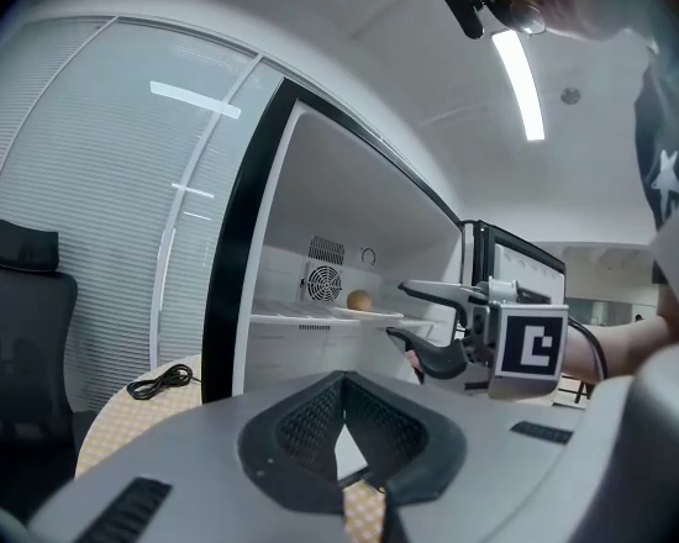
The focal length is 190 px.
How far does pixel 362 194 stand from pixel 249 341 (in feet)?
1.02

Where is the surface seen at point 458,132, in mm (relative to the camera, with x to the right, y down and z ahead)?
(1708, -2027, 2103)

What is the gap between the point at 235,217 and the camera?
0.368 feet

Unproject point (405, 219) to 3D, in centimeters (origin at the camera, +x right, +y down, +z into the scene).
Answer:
(12.0, -9.7, 32.7)

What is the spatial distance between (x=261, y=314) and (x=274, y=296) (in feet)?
0.57

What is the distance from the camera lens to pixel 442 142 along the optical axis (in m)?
2.23

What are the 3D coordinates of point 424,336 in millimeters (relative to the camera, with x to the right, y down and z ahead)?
(179, 136, 362)

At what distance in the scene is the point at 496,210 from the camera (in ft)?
7.49

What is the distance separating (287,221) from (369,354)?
1.257ft

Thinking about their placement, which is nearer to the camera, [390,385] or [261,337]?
[390,385]

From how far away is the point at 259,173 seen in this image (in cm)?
12.0

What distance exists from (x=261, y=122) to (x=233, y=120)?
3.208ft

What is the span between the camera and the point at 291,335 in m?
0.35

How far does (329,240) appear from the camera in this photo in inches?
15.79

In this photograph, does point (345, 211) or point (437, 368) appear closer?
point (437, 368)

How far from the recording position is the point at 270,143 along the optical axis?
124 millimetres

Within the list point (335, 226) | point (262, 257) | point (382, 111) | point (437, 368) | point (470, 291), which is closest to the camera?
point (437, 368)

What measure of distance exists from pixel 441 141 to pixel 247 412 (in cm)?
325.4

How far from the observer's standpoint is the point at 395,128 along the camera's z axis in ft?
5.03

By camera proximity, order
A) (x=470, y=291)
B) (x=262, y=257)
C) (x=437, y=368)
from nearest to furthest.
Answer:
(x=437, y=368) → (x=470, y=291) → (x=262, y=257)

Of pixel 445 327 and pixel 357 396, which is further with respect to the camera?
pixel 445 327

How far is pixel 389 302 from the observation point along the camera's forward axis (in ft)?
1.49

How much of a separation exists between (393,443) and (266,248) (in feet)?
1.05
